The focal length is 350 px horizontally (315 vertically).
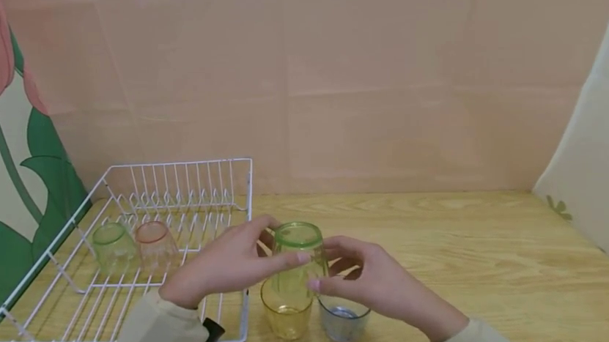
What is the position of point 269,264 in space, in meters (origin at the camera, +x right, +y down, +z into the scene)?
(-0.037, 0.106, 0.367)

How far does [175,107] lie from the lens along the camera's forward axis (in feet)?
2.177

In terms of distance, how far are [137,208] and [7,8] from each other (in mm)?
499

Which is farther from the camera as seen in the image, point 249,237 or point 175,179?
point 175,179

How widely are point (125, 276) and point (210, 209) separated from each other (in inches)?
9.34

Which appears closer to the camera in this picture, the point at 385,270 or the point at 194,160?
the point at 385,270

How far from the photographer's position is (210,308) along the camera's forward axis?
0.565 meters

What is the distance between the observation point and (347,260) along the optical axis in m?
0.473

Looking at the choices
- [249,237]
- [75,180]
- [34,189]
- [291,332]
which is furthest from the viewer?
[75,180]

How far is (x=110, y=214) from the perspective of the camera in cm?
76.8

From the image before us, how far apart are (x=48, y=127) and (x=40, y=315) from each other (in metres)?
0.396

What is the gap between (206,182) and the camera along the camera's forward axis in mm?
775

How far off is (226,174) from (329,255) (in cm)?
38.7

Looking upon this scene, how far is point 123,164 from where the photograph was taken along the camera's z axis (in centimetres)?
74.5

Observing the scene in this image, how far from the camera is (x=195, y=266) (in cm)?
34.1

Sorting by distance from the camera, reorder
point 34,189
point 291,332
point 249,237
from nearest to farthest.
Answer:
point 249,237 → point 291,332 → point 34,189

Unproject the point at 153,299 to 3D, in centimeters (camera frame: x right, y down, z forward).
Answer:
(-14.2, 13.4, 31.9)

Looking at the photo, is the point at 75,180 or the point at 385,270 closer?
the point at 385,270

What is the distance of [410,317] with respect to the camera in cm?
38.1

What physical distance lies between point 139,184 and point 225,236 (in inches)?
19.35

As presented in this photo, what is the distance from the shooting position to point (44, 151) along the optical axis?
0.634m

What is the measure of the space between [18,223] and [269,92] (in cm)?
53.3

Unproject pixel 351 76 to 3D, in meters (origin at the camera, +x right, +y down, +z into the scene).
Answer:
(0.086, -0.194, 0.660)
